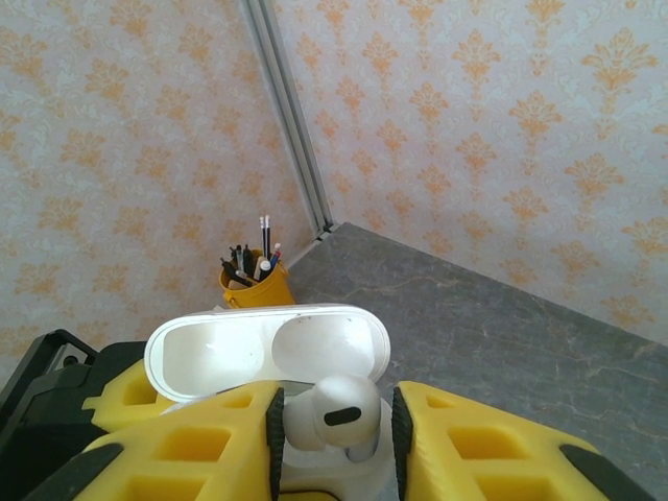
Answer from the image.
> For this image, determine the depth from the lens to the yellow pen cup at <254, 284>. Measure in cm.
62.1 centimeters
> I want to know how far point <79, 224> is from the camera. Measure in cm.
57.0 centimeters
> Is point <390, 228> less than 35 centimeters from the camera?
no
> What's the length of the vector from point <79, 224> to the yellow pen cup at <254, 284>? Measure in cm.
25.7 centimeters
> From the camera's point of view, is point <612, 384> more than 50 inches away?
no
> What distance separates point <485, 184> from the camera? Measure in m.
0.566 meters
